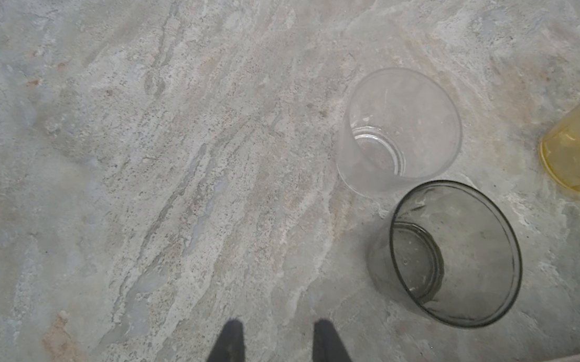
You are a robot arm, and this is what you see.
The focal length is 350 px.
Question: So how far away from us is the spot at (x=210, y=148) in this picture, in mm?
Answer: 291 mm

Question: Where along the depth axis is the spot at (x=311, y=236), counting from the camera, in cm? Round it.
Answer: 28 cm

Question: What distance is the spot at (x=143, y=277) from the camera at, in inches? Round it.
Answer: 10 in

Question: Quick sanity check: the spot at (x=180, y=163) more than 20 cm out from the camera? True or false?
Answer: true

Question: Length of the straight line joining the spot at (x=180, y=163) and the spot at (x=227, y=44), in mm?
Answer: 115 mm

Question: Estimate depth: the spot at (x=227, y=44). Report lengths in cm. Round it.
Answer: 32 cm

